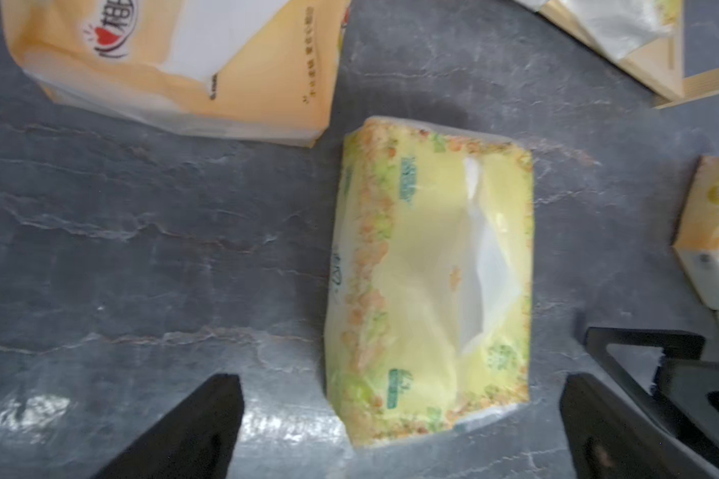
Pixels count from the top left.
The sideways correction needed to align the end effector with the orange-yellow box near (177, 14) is 0.075 m left.
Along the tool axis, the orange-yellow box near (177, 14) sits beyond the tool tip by 0.070 m.
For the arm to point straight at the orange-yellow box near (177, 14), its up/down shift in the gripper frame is 0.088 m up.
